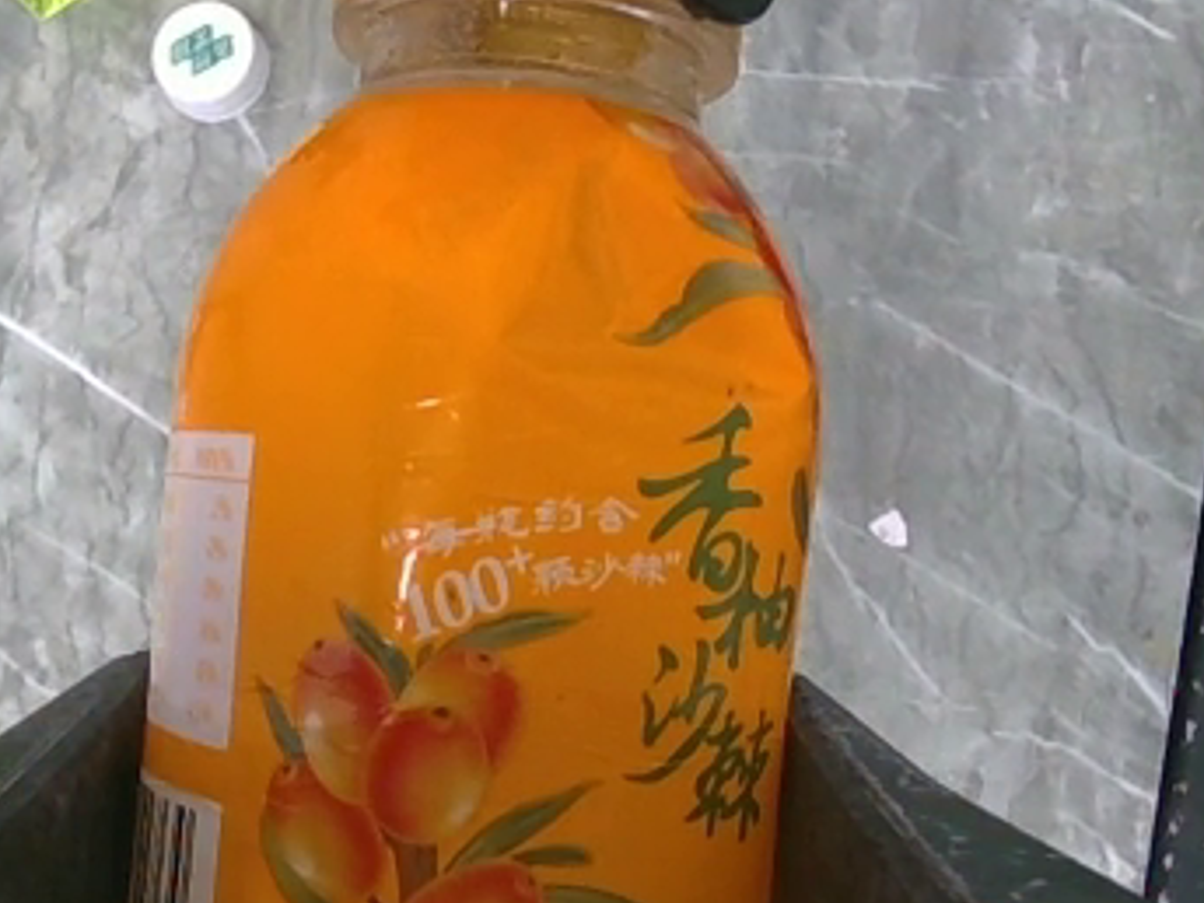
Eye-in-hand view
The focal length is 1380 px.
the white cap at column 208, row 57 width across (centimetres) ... 3.2
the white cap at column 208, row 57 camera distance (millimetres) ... 369
